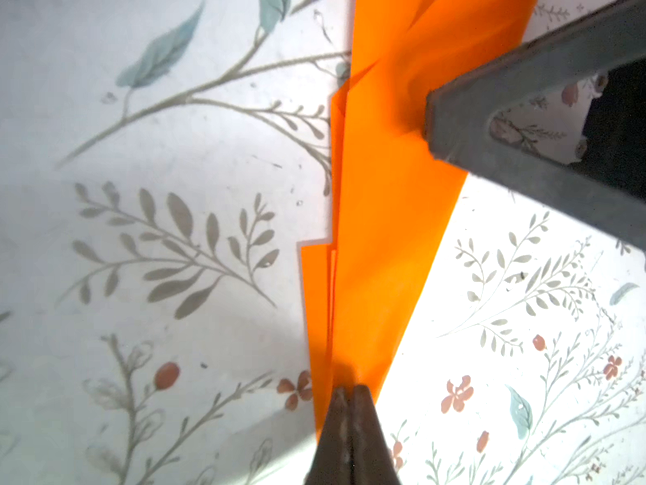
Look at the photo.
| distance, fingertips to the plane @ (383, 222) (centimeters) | 5.9 |
